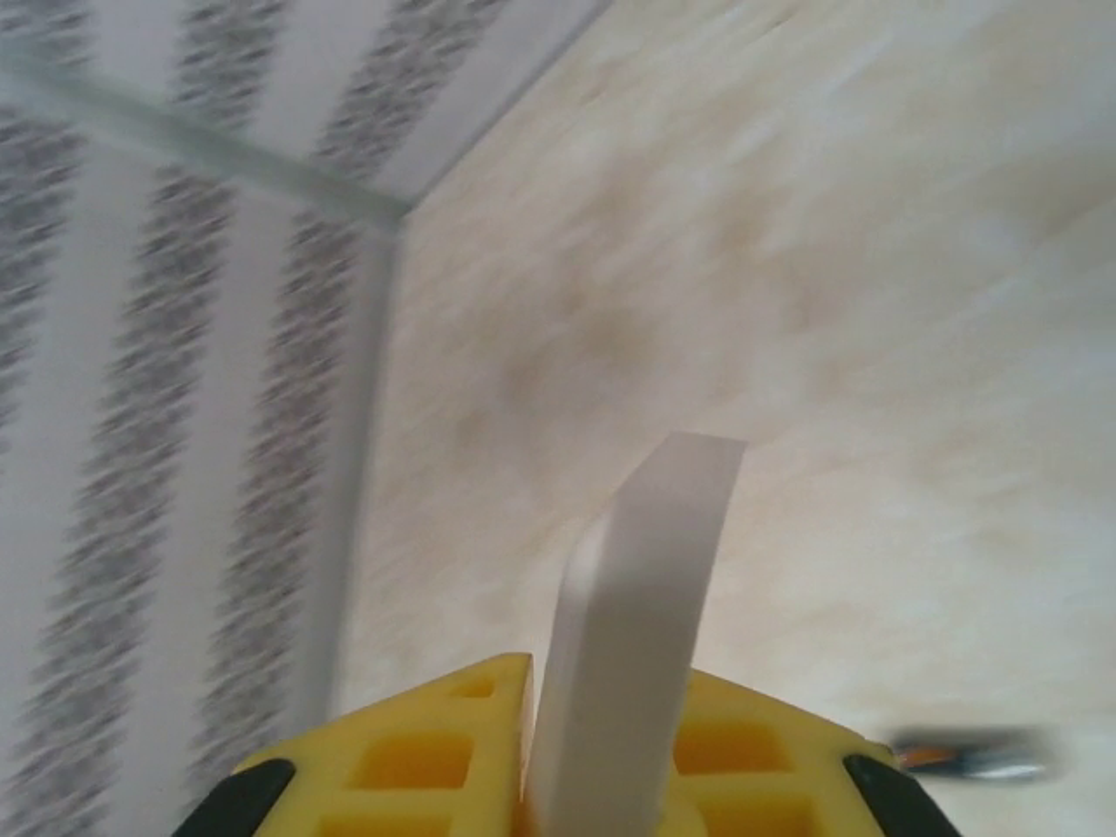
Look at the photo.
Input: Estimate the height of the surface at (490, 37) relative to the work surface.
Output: About 3.1 cm.
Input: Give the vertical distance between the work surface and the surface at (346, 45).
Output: About 12.2 cm.
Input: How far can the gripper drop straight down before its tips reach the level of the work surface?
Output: About 15.5 cm.
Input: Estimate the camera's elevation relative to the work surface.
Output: About 21.1 cm.
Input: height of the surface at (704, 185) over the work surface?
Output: About 0.0 cm.
